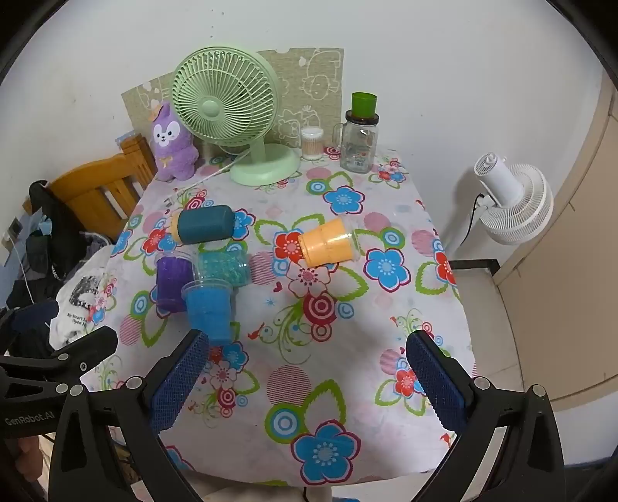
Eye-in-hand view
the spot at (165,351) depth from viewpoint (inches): 11.9
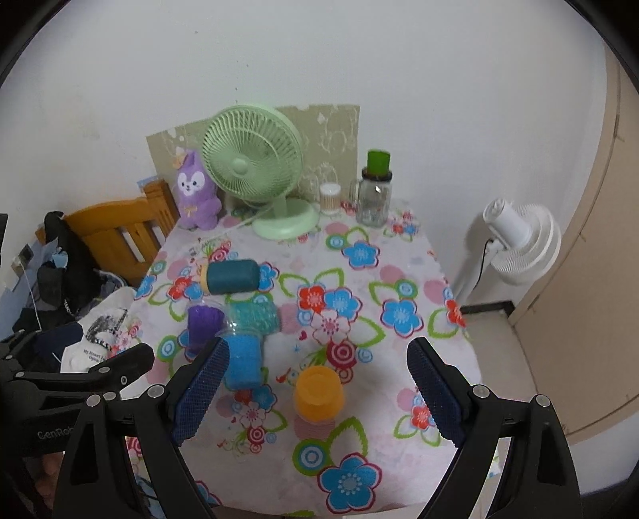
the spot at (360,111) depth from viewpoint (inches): 20.1
